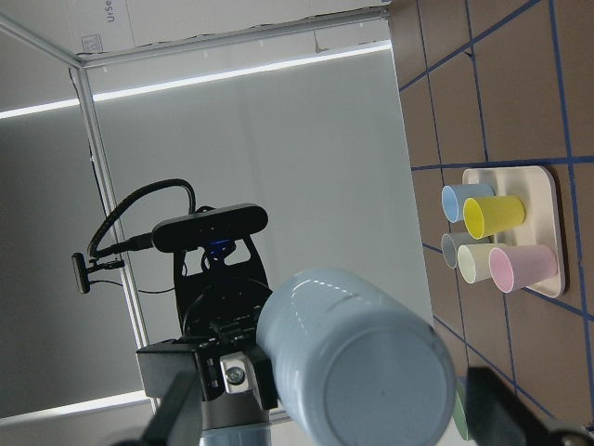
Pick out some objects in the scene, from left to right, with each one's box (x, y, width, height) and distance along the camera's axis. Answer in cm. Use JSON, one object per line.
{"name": "gray cup", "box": [441, 232, 49, 37], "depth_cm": 96.9}
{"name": "white tray", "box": [462, 166, 103, 132], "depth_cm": 72.1}
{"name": "yellow cup", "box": [463, 195, 62, 44], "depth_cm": 75.5}
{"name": "pink cup", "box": [489, 244, 69, 49], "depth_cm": 69.2}

